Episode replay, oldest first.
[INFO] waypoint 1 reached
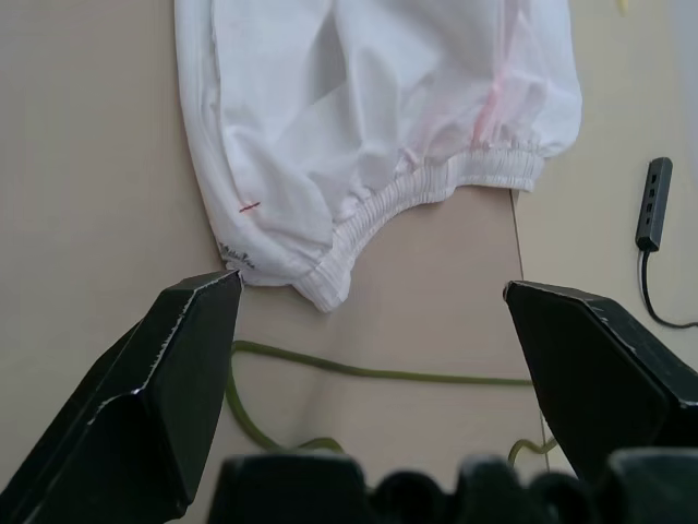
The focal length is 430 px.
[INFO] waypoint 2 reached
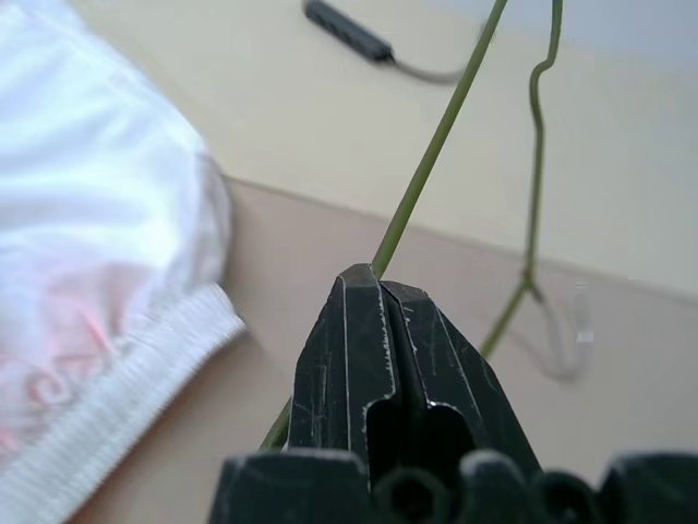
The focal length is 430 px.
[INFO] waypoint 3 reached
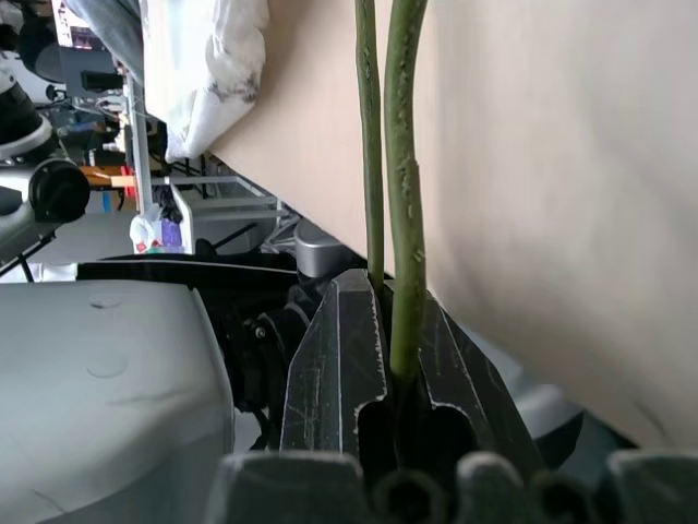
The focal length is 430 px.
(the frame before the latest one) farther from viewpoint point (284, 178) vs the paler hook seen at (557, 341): point (284, 178)
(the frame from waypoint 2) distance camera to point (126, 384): 16.7 centimeters
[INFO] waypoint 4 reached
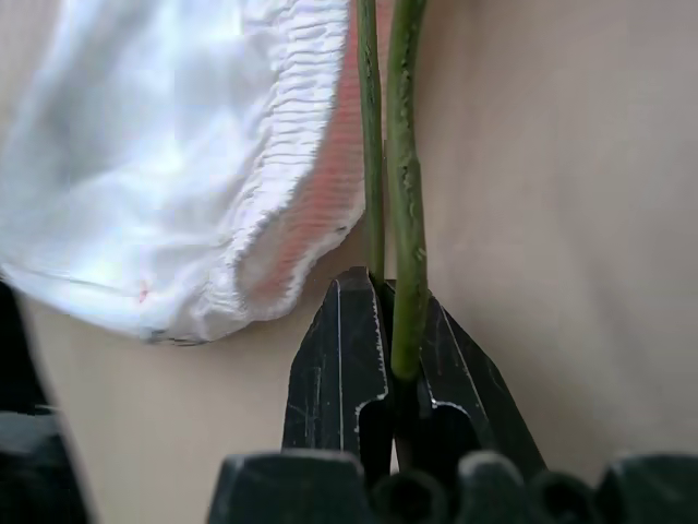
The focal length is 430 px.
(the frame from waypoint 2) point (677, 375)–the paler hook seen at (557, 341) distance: 7.1 centimeters
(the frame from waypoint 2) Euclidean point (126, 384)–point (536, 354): 19.9 centimeters
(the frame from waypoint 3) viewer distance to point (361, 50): 8.7 centimeters
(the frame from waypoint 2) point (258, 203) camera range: 27.2 centimeters
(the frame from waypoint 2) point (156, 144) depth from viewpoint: 25.2 centimeters
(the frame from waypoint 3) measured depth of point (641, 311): 6.7 centimeters
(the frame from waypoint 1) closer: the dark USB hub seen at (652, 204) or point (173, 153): point (173, 153)
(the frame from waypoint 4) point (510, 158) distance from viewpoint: 10.6 centimeters
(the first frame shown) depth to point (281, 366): 19.4 centimeters
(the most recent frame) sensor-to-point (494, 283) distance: 10.3 centimeters
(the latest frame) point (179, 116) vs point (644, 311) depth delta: 7.6 centimeters
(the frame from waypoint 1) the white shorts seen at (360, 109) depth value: 20.2 centimeters
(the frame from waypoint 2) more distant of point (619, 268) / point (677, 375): point (619, 268)
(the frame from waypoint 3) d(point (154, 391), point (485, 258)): 19.2 centimeters
